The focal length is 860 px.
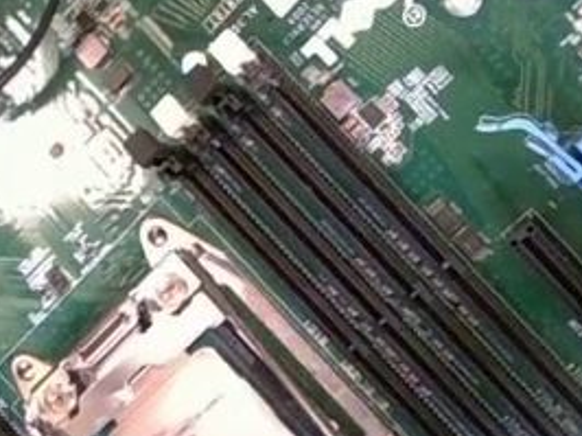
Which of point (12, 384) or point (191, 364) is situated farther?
point (12, 384)

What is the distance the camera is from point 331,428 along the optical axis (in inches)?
8.40

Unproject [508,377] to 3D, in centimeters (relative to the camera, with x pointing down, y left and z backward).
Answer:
(3.8, -5.1, -20.4)

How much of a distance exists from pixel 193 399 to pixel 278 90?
80mm

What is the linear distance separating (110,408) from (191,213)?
56 mm

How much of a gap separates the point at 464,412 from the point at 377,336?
28 mm

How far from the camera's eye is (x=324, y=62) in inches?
8.13

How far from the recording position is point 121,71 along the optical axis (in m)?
0.216

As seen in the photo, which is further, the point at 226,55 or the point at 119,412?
the point at 119,412

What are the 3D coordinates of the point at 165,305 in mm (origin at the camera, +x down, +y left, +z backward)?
(22, 32, -217)

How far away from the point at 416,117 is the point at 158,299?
7.8cm

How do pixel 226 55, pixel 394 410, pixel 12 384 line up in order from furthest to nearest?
pixel 12 384 → pixel 394 410 → pixel 226 55

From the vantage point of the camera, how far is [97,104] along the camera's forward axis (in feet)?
0.721

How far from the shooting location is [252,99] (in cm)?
20.8

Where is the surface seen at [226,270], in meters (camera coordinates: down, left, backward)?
(0.013, 0.016, -0.217)

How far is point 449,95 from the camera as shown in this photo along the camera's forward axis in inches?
7.95

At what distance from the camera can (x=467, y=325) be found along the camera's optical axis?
0.207 meters

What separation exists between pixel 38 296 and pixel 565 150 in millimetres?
140

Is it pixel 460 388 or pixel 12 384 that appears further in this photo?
pixel 12 384

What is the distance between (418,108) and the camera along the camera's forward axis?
20.4cm

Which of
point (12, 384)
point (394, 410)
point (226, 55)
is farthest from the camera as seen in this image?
point (12, 384)

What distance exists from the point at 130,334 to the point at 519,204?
10.2cm

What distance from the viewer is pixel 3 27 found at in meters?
0.222
